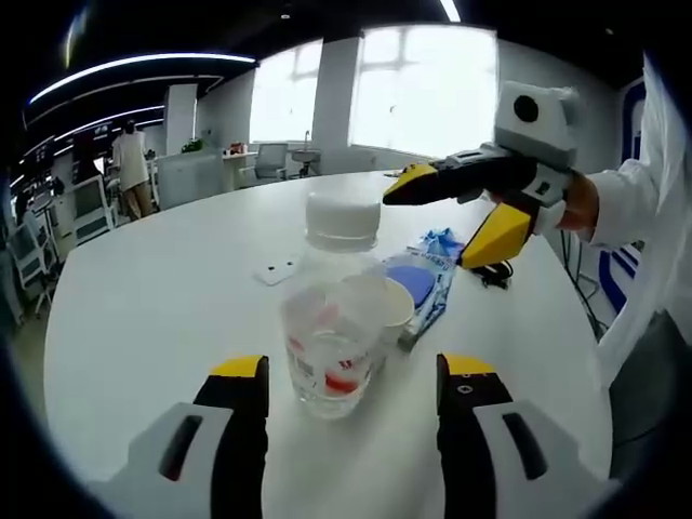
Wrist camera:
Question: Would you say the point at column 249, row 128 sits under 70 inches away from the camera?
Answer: No.

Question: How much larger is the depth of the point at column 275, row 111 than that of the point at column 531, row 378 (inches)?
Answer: 119.0 inches.

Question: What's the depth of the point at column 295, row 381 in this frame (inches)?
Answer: 5.3 inches.

